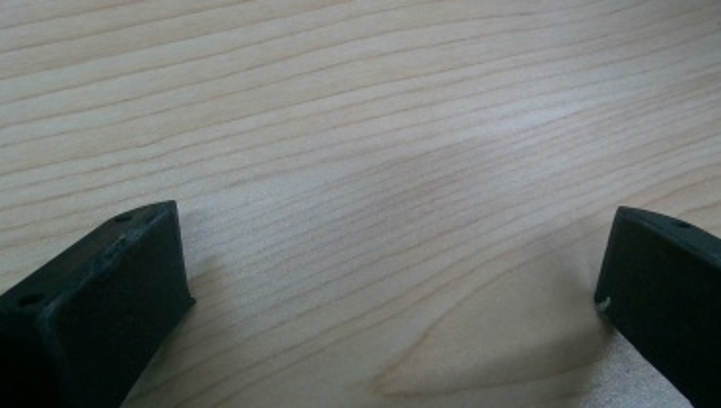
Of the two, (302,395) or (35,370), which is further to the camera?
(302,395)

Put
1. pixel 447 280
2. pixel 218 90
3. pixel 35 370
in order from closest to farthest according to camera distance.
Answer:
pixel 35 370
pixel 447 280
pixel 218 90

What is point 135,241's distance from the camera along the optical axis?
0.069 metres

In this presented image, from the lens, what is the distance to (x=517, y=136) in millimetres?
120

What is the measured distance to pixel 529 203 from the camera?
112mm

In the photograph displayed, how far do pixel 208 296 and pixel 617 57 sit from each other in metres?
0.139

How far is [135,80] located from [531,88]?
120 millimetres

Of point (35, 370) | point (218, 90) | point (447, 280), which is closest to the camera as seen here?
point (35, 370)

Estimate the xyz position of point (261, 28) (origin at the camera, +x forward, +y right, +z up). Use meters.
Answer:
(0.136, -0.032, 0.057)

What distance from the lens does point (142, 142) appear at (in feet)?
0.386

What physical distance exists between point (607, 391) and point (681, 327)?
3.2cm

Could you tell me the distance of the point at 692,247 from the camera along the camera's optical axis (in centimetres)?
6.7

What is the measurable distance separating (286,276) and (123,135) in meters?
0.064

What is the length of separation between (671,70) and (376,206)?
10.3 centimetres

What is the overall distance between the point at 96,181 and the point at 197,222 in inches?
1.25

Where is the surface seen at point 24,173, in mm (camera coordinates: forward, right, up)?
(113, -92, 8)

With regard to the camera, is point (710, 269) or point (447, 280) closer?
point (710, 269)

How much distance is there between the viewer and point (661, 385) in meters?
0.095

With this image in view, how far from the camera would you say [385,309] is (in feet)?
0.328

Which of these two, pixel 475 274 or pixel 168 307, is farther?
pixel 475 274

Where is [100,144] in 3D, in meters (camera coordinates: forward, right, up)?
(0.117, -0.074, 0.017)

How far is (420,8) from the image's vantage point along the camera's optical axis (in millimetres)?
141

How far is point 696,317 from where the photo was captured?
0.067 meters
